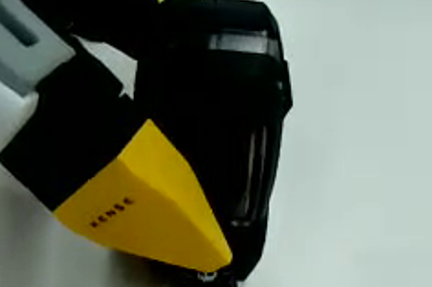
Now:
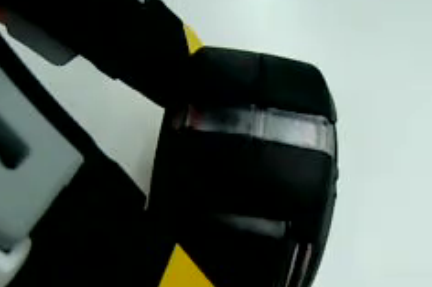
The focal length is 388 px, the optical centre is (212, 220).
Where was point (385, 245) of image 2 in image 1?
[364, 176]
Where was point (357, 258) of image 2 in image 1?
[339, 187]
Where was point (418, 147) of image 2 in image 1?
[391, 92]
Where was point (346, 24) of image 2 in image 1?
out of view
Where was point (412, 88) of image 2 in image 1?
[383, 43]
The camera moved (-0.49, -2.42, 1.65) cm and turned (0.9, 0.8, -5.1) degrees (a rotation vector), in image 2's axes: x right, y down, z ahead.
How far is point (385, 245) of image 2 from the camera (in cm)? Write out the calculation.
In image 1: (364, 176)
Lens distortion: too large to triangulate
Estimated depth ≈ 16.6 cm
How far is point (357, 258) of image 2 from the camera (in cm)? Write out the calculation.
In image 1: (339, 187)
Lens distortion: too large to triangulate
Estimated depth ≈ 16.1 cm
